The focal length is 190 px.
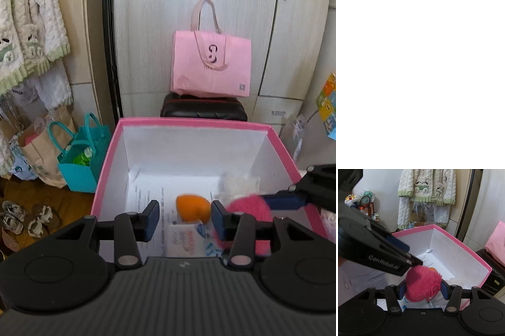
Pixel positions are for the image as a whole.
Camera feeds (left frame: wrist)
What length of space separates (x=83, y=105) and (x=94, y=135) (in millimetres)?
253

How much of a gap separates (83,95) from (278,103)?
3.619 feet

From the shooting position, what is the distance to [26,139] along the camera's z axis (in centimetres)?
78.3

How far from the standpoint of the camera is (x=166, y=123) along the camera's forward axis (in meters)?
0.237

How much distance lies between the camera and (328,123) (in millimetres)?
619

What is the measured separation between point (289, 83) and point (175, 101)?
0.664m

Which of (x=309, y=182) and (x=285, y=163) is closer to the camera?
(x=309, y=182)

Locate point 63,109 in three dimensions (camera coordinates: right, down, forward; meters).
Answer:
(-0.552, -0.297, 0.866)

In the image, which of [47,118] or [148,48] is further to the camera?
[47,118]

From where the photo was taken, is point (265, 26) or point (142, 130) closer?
point (142, 130)

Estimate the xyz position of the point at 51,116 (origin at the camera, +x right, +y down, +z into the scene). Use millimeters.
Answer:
(-580, -246, 803)

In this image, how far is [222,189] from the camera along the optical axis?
0.273 meters

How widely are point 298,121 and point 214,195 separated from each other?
103.0cm

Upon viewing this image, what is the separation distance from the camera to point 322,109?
2.183ft

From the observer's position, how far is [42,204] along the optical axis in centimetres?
96.9

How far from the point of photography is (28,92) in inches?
32.64

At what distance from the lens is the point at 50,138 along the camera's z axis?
77.2 centimetres

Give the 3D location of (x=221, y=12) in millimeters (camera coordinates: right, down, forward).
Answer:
(207, -643, 581)

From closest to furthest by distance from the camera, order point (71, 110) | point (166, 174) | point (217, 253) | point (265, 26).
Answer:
1. point (217, 253)
2. point (166, 174)
3. point (265, 26)
4. point (71, 110)

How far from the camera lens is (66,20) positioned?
622mm

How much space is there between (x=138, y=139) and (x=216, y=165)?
121 mm

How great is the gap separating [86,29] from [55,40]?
19.1 cm

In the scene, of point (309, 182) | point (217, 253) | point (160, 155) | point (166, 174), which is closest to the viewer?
point (309, 182)
